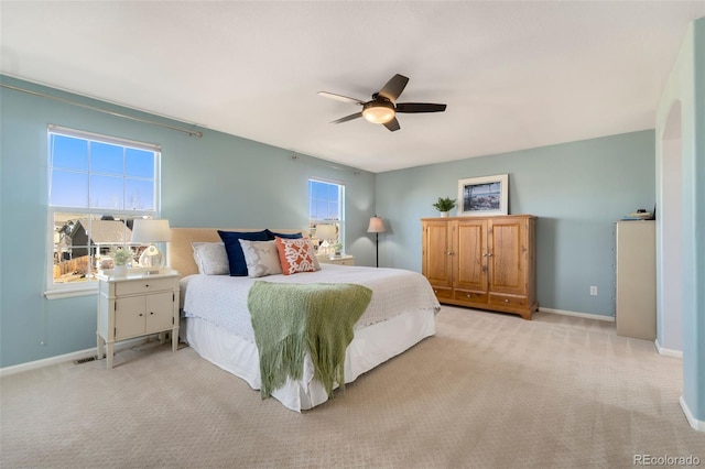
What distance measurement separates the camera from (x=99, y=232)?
9.62 feet

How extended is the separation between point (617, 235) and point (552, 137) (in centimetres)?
149

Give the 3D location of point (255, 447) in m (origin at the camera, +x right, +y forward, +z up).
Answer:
(-0.53, 1.64, -1.15)

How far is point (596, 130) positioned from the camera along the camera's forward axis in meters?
3.78

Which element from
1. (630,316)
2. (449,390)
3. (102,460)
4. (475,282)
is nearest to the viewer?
(102,460)

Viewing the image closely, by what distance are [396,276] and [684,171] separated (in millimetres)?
2161

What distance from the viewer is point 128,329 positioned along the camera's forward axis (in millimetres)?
2646

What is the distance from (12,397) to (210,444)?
1.65 meters

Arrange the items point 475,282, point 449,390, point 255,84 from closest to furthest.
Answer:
point 449,390
point 255,84
point 475,282

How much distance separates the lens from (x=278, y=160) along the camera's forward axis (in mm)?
4523

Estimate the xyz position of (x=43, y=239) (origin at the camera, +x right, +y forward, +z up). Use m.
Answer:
(-2.70, 2.66, -0.04)

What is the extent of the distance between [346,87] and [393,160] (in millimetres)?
2699

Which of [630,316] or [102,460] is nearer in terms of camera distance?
[102,460]

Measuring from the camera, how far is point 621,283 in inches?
132

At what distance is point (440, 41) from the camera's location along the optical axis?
2033 mm

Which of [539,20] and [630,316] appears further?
[630,316]

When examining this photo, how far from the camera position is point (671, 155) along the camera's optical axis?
2.84 m

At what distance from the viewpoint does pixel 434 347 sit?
121 inches

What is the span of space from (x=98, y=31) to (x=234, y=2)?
1007 mm

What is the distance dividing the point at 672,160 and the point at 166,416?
4614 mm

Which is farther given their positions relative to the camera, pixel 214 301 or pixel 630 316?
pixel 630 316

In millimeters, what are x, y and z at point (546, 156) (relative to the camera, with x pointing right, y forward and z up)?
(2830, 4434, 1130)

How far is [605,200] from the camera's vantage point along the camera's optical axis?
402cm
